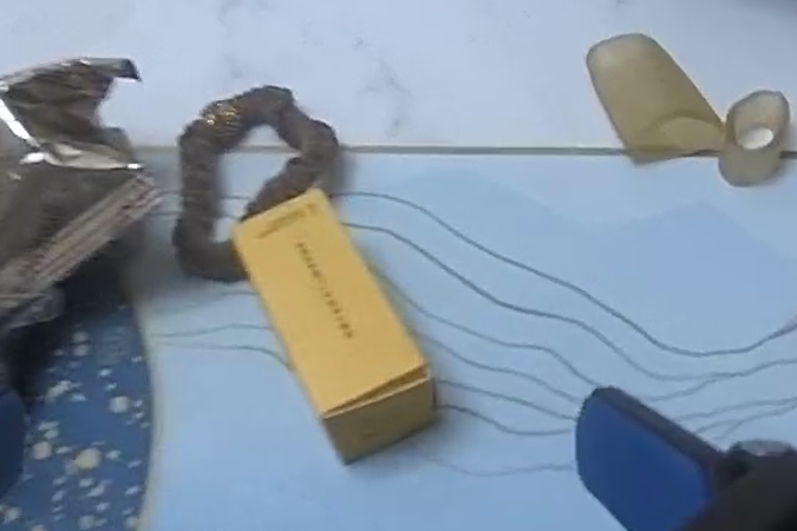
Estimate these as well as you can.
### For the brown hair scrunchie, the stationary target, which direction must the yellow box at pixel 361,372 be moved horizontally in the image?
left

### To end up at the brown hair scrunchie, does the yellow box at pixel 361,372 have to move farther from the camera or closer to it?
farther

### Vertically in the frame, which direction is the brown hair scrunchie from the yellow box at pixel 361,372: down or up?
up

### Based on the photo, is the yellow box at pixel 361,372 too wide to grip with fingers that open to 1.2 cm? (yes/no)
yes

